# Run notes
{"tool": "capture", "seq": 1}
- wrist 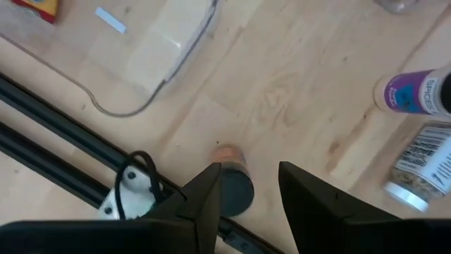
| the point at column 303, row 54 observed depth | 263 millimeters |
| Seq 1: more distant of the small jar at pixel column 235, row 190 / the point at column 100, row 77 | the point at column 100, row 77 |
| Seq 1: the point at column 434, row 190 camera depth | 253 millimeters |
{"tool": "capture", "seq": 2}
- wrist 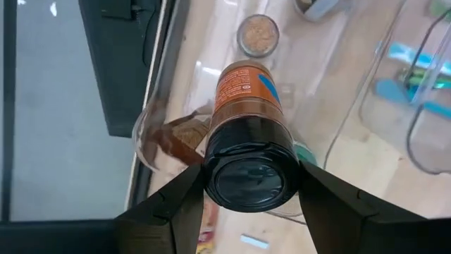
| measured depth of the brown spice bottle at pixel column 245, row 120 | 99 millimeters |
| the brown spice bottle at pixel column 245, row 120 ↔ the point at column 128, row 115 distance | 634 millimeters |
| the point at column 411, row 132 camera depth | 266 millimeters |
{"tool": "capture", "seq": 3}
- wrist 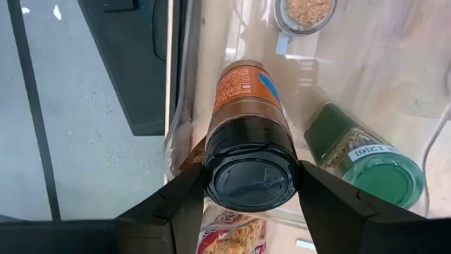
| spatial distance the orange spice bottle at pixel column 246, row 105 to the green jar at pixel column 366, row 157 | 68 millimeters |
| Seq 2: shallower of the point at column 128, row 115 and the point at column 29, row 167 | the point at column 128, row 115 |
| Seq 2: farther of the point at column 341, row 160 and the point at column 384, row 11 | the point at column 341, row 160 |
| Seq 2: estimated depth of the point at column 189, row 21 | 254 millimeters |
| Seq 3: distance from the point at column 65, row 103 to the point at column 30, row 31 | 360 millimeters |
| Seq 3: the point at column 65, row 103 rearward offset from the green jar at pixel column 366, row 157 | 1091 millimeters |
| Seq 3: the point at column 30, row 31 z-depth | 1074 millimeters |
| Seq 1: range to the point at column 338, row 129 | 280 millimeters |
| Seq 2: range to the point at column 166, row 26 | 252 millimeters |
